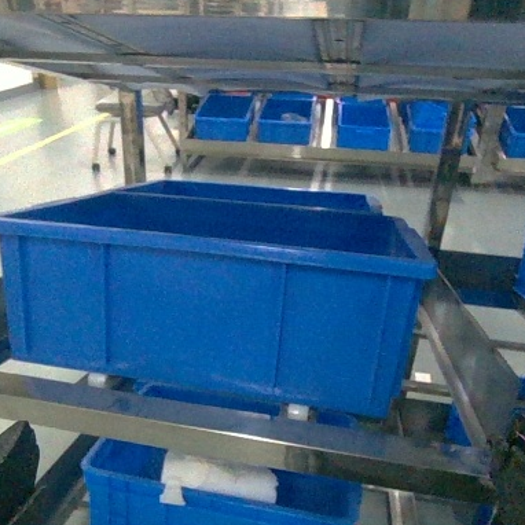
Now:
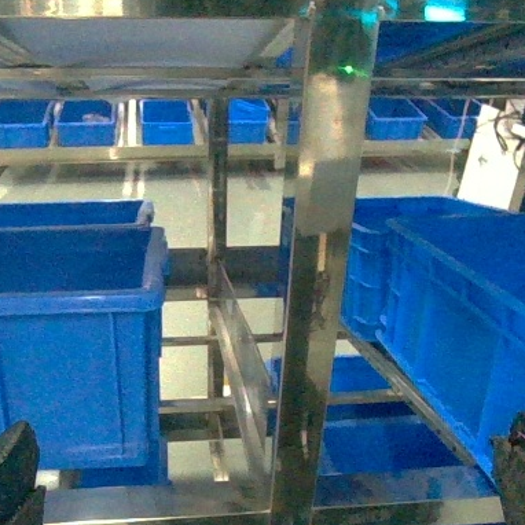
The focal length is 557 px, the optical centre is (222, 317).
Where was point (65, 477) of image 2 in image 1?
[312, 413]
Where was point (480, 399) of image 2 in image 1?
out of view
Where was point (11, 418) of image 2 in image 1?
[282, 353]
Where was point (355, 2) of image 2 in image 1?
out of view
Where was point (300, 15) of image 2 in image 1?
out of view
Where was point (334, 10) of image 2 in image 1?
out of view
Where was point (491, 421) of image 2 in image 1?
out of view
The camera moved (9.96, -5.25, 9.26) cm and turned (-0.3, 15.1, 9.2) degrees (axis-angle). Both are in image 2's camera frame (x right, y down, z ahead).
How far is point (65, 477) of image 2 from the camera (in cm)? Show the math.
Match in image 1: (312, 413)
Lens distortion: small
Without the rotation = (312, 413) rotated by (0.3, -15.1, -9.2) degrees = (179, 405)
Shift in x = 179 - 65 = 114 px
Pixels from centre = 179 - 222 = -43 px
Depth = (focal length * move right - pixels from centre * move ahead) / shift = (557 * 9.96 - (-43) * 9.26) / 114 = (5547.72 - (-398.18)) / 114 = 5945.9 / 114 = 52.2 cm
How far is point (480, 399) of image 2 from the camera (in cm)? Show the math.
Match in image 1: out of view, so can't triangulate
Depth by eye ≈ 50.8 cm
